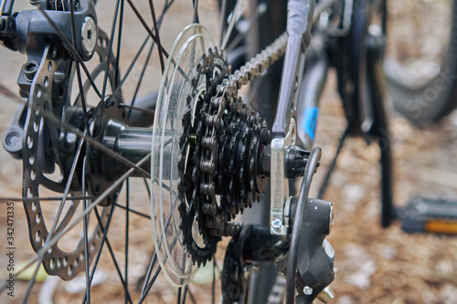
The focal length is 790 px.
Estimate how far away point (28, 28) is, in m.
0.487
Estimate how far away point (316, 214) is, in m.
0.484
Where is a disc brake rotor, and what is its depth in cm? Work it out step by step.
Position in the image: (57, 164)
Endpoints: (51, 46), (58, 276)
Size in pixels = sqrt((58 - 51)^2 + (276 - 46)^2) = 230 px
True size ≈ 14.8 cm
Distance = focal length * true size / size in pixels = 790 * 14.8 / 230 = 50.8 cm
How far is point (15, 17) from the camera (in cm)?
49.4
